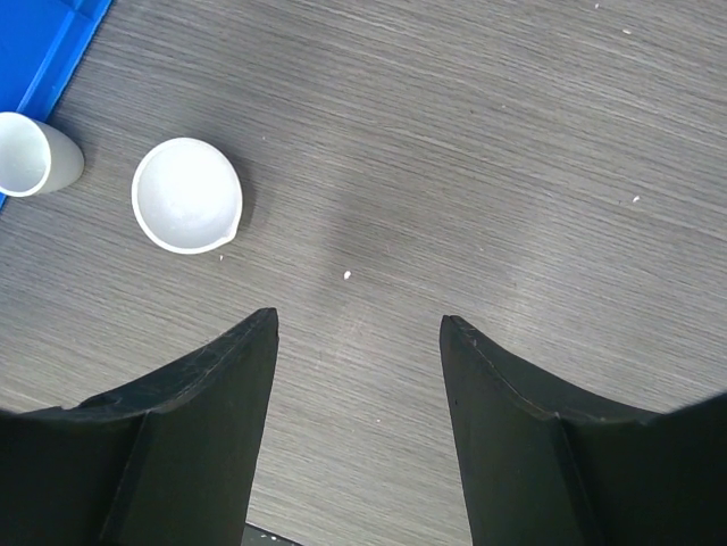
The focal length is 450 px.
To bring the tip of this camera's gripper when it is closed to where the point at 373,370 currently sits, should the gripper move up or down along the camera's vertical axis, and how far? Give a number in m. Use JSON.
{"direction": "down", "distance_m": 0.044}

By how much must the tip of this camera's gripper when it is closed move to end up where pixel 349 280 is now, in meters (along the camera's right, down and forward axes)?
(-0.007, -0.013, 0.125)

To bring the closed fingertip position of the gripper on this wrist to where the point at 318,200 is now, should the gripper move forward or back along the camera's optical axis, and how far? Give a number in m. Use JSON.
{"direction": "forward", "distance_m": 0.120}

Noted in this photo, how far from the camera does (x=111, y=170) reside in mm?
278

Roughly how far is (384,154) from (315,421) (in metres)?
0.175

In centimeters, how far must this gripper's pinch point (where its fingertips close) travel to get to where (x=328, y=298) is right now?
13.0

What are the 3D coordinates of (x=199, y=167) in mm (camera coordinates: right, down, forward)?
(-96, -61, 257)

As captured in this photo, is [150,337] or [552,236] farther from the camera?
[150,337]

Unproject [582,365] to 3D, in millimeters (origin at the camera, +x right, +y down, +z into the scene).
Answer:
(132, 57, 269)

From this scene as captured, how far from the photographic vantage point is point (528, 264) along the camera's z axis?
26.3 cm

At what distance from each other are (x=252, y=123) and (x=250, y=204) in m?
0.048

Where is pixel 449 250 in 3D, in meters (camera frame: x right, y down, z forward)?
(0.050, -0.013, 0.266)

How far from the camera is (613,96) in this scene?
245mm

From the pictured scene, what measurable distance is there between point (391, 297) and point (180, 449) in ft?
0.680

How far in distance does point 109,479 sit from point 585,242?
262mm

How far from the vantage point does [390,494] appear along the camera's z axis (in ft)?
0.963

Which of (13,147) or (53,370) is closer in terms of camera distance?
(13,147)

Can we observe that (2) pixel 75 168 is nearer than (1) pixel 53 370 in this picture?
Yes

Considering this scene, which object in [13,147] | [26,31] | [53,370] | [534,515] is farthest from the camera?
[53,370]

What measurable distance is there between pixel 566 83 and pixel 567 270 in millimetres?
105

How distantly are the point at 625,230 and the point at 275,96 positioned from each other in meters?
0.219

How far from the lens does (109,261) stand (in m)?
0.287

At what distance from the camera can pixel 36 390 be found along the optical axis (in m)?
0.306

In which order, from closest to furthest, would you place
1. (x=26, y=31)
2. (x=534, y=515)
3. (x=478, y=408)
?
1. (x=534, y=515)
2. (x=478, y=408)
3. (x=26, y=31)

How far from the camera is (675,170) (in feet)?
0.814

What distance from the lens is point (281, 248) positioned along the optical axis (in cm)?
27.5

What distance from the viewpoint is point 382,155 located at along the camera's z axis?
0.262 meters
